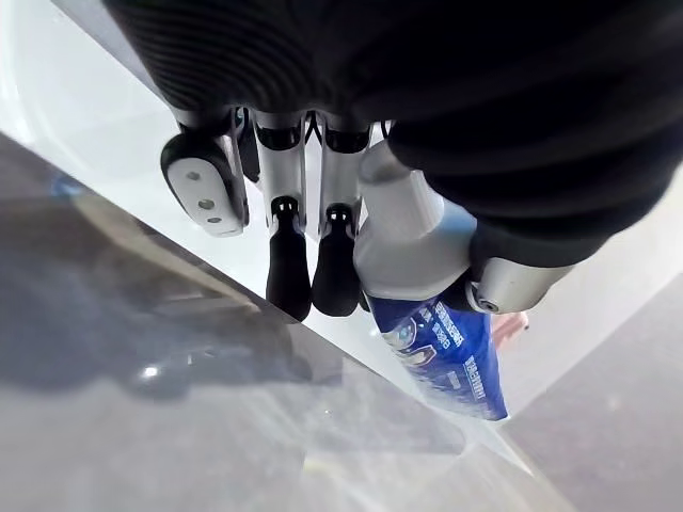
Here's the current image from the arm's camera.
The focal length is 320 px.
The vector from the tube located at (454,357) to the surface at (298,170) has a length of 11.0 cm.
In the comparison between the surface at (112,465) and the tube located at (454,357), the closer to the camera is the surface at (112,465).
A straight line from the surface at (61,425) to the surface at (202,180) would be 9.2 cm long.
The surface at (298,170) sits 15.2 cm from the camera.
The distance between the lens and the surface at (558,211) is 6.1 cm.
